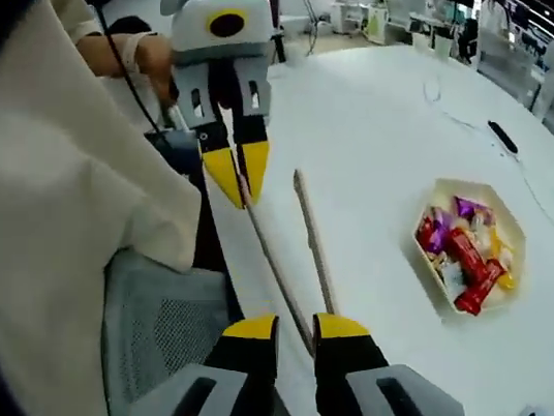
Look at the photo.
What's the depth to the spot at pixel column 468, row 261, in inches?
7.1
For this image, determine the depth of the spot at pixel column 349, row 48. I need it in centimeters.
266.2
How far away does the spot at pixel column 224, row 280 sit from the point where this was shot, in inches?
11.3
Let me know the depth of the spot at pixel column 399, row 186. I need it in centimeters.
29.9
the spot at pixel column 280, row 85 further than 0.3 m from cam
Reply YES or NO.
YES.
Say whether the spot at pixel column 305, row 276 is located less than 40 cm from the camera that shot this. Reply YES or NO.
YES.
